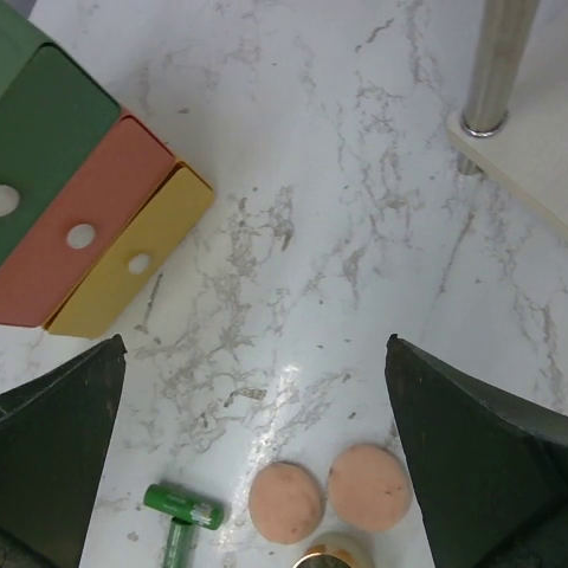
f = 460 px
Tell me the sideways distance I'd have to cover to line up with the plastic drawer box at pixel 37,166.
=> That's 13.6 cm to the left.
